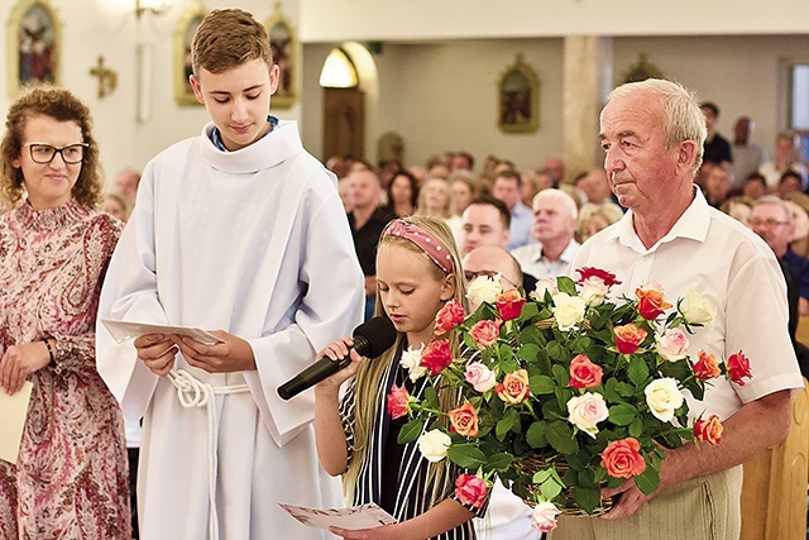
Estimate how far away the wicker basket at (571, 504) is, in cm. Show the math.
Endpoints: (519, 471), (619, 496)
True size ≈ 20.1 cm
Size in pixels = √((619 − 519)² + (496 − 471)²) = 103 px
Focal length ≈ 1380 px
Distance = focal length × true size ÷ size in pixels = 1380 × 20.1 ÷ 103 = 269.3 cm
